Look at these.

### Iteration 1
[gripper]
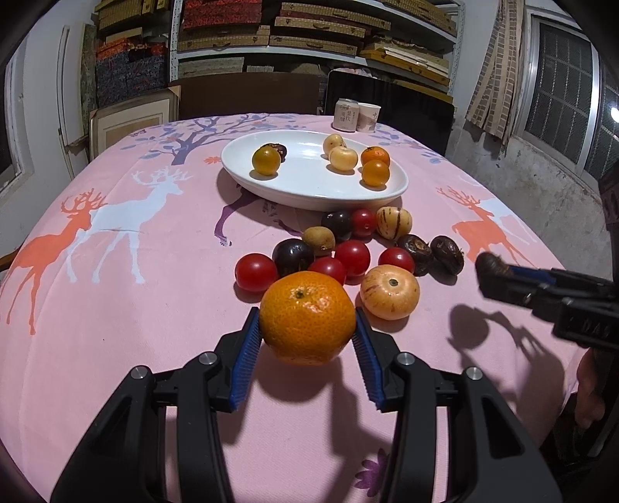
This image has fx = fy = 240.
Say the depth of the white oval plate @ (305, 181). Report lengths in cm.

30.0 centimeters

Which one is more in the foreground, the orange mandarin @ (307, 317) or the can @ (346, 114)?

The orange mandarin


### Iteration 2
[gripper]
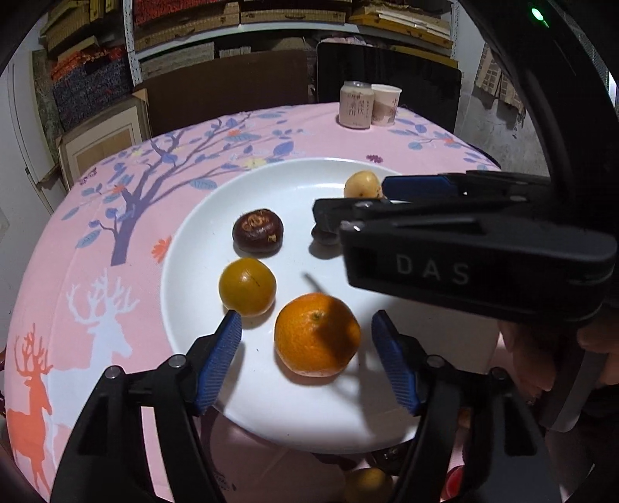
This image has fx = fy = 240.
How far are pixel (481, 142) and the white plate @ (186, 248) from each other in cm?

175.3 centimeters

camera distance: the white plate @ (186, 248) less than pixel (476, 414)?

No

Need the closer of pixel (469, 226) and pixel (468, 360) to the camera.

Pixel (469, 226)

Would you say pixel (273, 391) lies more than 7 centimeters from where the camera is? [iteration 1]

Yes


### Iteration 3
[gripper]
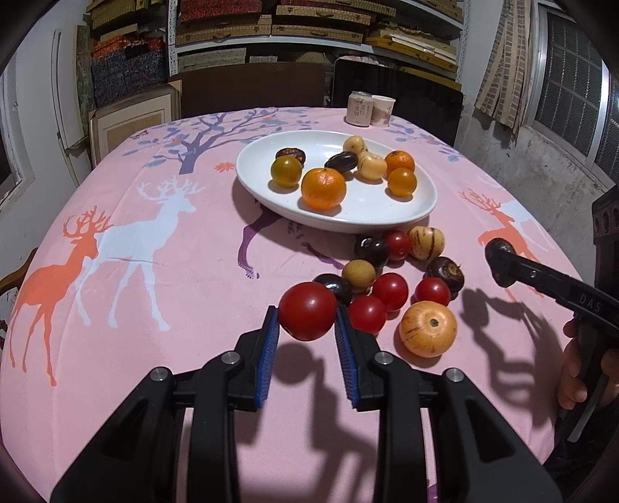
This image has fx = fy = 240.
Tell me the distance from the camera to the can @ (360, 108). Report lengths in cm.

50.5 centimeters

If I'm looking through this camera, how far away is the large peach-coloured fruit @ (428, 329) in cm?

14.0 centimeters

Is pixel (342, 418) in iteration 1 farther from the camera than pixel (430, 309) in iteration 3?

No

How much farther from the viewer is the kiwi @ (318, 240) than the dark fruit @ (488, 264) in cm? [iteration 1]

6.0 centimeters

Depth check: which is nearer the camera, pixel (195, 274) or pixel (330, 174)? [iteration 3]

Pixel (195, 274)

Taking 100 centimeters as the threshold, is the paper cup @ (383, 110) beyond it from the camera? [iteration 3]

No

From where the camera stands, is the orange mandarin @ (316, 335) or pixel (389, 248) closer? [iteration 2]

Pixel (389, 248)

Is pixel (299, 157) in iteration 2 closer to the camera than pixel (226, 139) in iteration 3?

Yes

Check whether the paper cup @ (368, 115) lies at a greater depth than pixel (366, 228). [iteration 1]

Yes

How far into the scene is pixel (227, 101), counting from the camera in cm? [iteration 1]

111.8 centimeters

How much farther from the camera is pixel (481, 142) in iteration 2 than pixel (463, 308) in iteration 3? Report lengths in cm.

94.6 centimeters

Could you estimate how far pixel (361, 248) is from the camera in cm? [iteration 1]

18.5 centimeters

